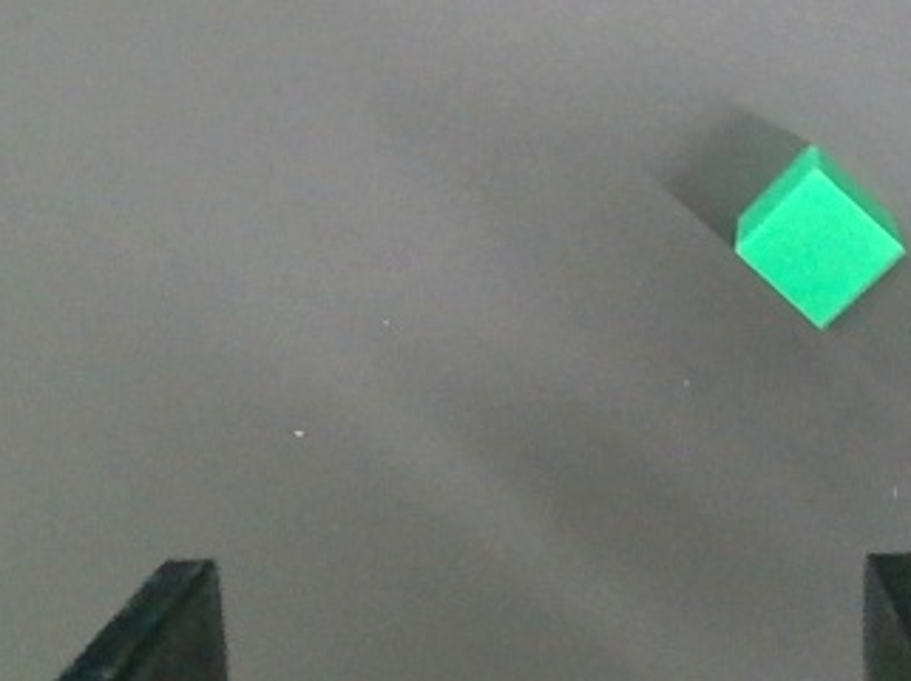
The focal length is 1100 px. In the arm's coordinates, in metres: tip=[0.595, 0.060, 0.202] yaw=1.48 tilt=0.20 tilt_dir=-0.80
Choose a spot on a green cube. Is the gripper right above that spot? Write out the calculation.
Green cube: at (818, 236)
Where the gripper would land: (666, 254)
Error right in the picture ≈ 0.047 m
Error up in the picture ≈ 0.015 m
Picture right, in the arm's axes = (cos(yaw), sin(yaw)) = (cos(1.48), sin(1.48)) = (0.091, 0.996)
Picture up, in the arm's axes = (-sin(yaw), cos(yaw)) = (-0.996, 0.091)
Move = error right × picture right + error up × picture up = 0.047 × (0.091, 0.996) + 0.015 × (-0.996, 0.091) = (-0.011, 0.048) m
Target = tip + move = (0.595, 0.060) + (-0.011, 0.048) = (0.584, 0.108) m
Length of the move = √((-0.011)² + 0.048²) = 0.049 m
Lined up (within 0.02 m)? 0.049 ≥ 0.02, so no
